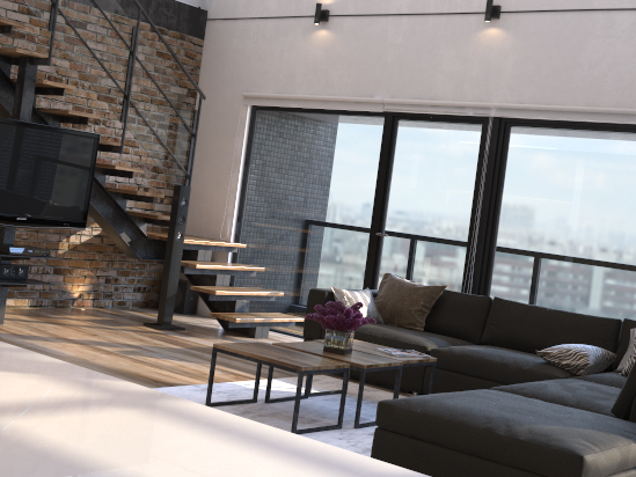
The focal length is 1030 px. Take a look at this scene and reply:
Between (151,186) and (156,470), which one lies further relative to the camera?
(151,186)

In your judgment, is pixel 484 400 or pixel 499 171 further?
pixel 499 171

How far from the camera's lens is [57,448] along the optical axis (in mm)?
1775

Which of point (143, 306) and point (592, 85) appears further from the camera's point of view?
point (143, 306)

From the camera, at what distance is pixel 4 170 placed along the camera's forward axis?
734 cm

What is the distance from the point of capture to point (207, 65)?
9.97 metres

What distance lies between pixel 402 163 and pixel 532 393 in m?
3.55

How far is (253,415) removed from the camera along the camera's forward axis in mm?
5627

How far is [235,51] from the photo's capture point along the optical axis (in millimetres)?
9751

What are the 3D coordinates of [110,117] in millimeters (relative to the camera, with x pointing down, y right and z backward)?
(-1097, -1878, -9239)

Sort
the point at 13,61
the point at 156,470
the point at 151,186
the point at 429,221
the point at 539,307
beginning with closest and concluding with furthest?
the point at 156,470
the point at 539,307
the point at 13,61
the point at 429,221
the point at 151,186

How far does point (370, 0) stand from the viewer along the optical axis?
8.81 meters

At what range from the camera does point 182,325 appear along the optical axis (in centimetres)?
891

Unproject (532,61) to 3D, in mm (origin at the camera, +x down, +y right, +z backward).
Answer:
(-1352, 1640, -7826)

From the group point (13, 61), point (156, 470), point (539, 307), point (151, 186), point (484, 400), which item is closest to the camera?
point (156, 470)

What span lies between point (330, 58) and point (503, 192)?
6.84 feet

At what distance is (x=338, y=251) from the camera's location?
29.4 ft

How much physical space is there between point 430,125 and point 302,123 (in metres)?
1.35

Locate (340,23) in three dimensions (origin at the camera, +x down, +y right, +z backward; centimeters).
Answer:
(-190, 19, -899)

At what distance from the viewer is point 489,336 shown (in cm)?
732

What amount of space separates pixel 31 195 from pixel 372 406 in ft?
10.0

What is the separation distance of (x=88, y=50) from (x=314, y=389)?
3165 millimetres

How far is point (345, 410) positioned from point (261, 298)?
3.12 meters
